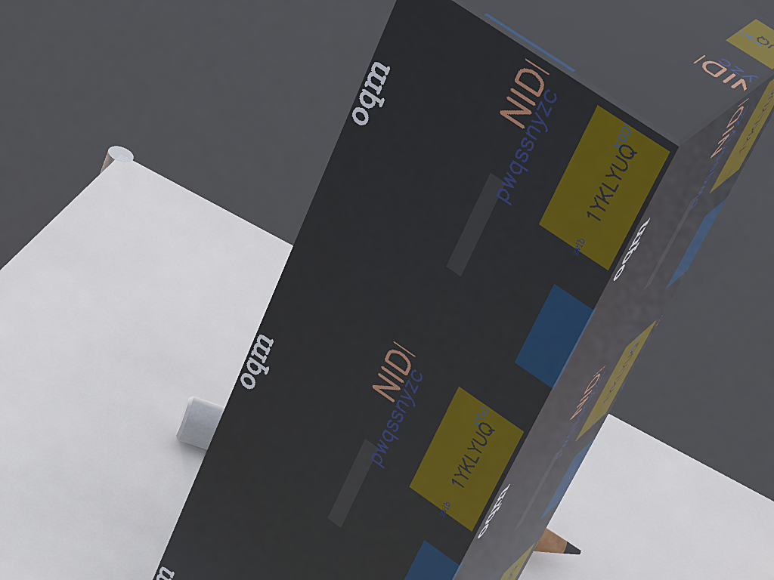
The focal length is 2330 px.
estimated depth of point 716,539 (centimeters) ... 72.5
depth gap point 99,201 vs point 464,362 (centimeters) ... 24.3
distance from camera to point 267,212 (centimeters) ... 337.6
point 742,353 depth (centimeters) ... 353.4
